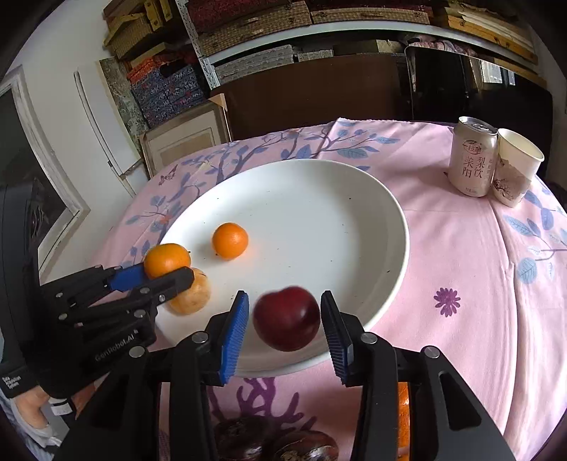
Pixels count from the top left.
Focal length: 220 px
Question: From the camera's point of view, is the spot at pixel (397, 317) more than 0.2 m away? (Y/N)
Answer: N.

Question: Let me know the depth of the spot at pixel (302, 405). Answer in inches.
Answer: 4.7 in.

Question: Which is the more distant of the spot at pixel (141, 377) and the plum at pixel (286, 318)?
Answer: The plum at pixel (286, 318).

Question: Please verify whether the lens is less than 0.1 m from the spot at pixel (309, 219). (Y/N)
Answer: N.

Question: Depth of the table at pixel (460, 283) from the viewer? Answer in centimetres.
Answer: 14.1 cm.

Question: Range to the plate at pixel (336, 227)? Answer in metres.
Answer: 0.219 m.

